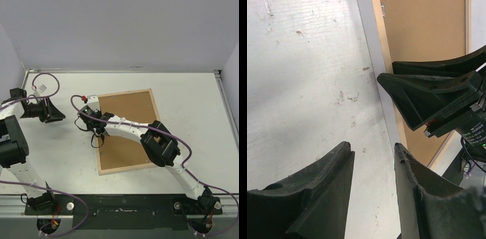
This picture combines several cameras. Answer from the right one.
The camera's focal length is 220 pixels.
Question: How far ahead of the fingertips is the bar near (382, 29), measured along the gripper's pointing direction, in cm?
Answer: 16.3

